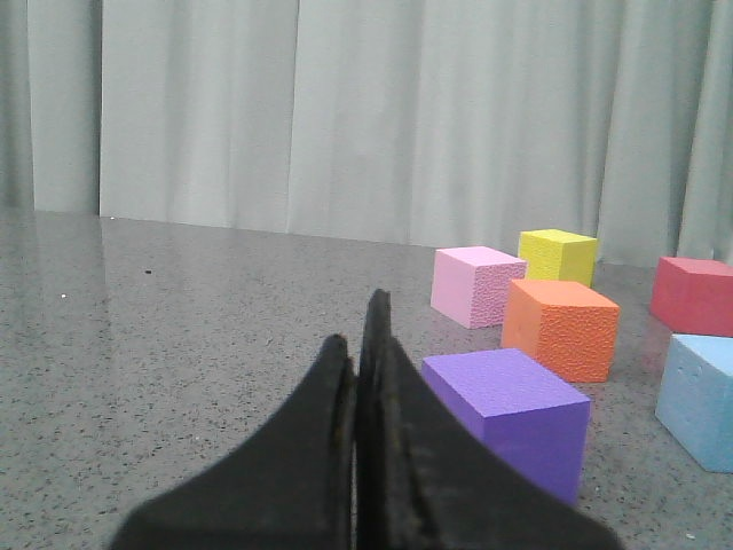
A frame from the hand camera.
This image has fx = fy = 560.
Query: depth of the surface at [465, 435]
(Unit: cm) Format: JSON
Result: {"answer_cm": 8.1}
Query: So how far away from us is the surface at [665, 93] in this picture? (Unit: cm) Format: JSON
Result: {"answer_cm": 72.5}
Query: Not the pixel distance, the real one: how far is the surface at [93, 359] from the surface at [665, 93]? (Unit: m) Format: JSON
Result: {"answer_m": 0.717}
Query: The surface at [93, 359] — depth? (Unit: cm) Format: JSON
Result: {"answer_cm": 40.1}
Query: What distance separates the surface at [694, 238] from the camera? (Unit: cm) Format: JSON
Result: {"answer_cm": 77.4}
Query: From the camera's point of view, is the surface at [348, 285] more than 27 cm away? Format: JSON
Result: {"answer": true}
